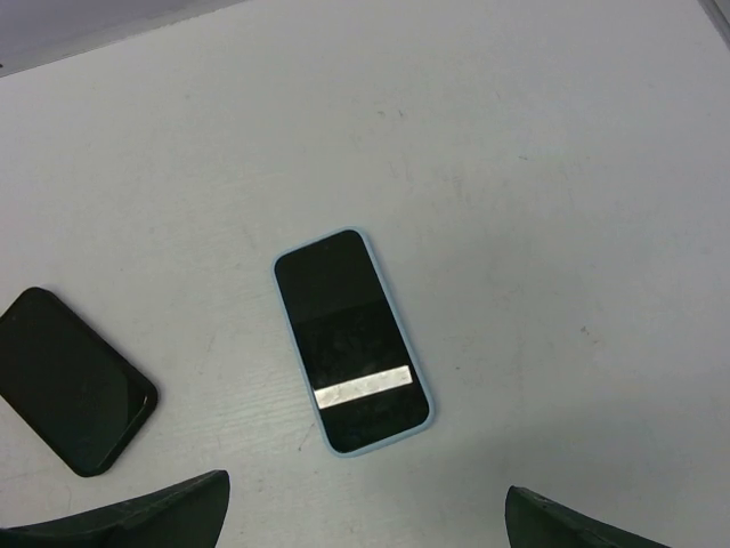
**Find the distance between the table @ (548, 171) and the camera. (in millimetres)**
288 millimetres

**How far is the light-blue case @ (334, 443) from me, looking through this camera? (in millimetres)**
292 millimetres

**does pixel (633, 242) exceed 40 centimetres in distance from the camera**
no

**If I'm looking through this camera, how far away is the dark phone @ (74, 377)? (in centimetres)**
31.9 centimetres

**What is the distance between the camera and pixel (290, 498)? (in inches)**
11.9 inches

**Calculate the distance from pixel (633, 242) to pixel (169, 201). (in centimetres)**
31.7 centimetres

